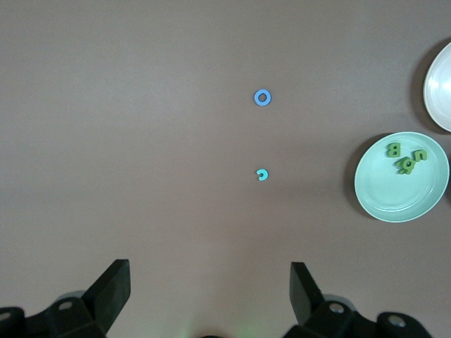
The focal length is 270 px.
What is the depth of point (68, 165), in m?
0.600
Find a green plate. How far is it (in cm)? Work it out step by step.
Pixel: (393, 196)
Opposite edges: (366, 211), (436, 142)
Size in the image = sqrt((436 - 366)^2 + (211 - 142)^2) = 98 px
Real size: about 19.7 cm
Depth = focal length * real size / size in the image = 270 * 19.7 / 98 = 54.3 cm
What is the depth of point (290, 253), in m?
0.637
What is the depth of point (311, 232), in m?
0.626
